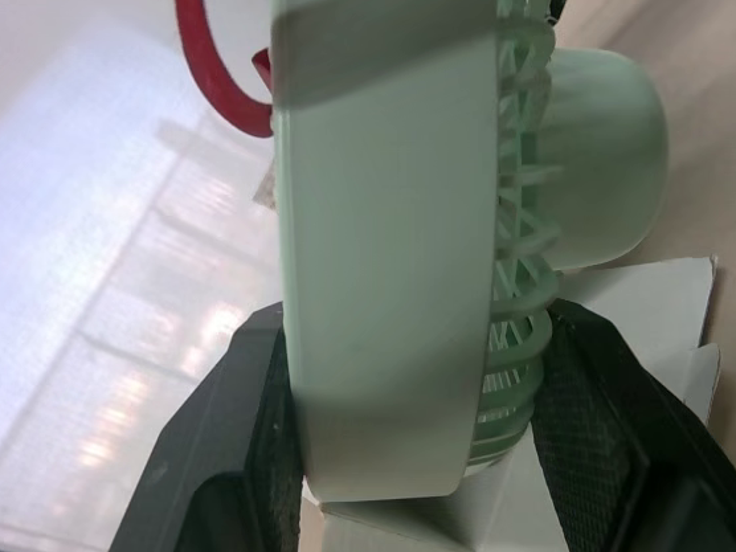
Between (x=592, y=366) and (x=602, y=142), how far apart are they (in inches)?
2.40

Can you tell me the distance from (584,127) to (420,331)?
70mm

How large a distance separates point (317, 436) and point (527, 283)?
1.36 inches

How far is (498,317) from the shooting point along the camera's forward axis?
0.065 metres

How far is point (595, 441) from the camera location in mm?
63

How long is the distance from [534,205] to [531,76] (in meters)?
0.017

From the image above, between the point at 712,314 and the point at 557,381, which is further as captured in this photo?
the point at 712,314

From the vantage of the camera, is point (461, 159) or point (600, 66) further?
point (600, 66)

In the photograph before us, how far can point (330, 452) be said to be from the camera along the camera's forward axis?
0.234ft

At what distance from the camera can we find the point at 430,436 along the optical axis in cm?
7.1

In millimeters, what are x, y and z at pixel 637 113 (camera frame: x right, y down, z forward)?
(58, -35, 110)

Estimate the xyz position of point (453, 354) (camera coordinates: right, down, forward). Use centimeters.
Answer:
(1.1, 1.0, 6.4)

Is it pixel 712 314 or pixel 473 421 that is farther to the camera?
pixel 712 314

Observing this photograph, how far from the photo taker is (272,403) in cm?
6.3

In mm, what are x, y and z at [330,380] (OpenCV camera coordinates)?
(-5, 13, 65)

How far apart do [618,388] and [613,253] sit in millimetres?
67

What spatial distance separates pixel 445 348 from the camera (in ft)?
0.209

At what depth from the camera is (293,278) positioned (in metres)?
0.061

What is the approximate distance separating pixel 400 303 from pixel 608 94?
8.1cm

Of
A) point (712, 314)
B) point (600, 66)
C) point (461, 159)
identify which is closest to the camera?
point (461, 159)

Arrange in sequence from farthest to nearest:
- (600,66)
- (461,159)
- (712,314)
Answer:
(712,314)
(600,66)
(461,159)

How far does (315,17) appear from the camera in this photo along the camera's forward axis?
0.058 meters

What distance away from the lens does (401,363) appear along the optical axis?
0.064 m
